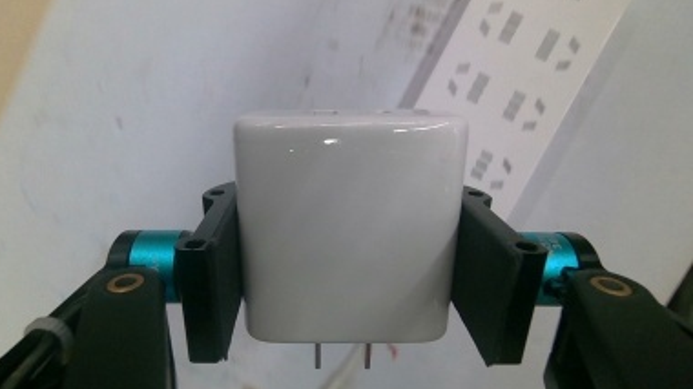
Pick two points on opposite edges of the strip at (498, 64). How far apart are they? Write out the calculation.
True size ≈ 8.7 cm
Edge pixels: (449, 37), (570, 105)
Size in pixels = √((570 − 449)² + (105 − 37)²) = 139 px
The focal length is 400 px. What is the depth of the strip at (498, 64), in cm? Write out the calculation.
Distance from the camera = focal length × true size ÷ size in pixels = 400 × 8.7 ÷ 139 = 25.0 cm
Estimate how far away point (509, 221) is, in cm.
27.8
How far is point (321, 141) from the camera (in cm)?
8.4
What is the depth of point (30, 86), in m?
0.313
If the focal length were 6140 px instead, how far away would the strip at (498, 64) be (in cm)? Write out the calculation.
Distance from the camera = focal length × true size ÷ size in pixels = 6140 × 8.7 ÷ 139 = 384.3 cm
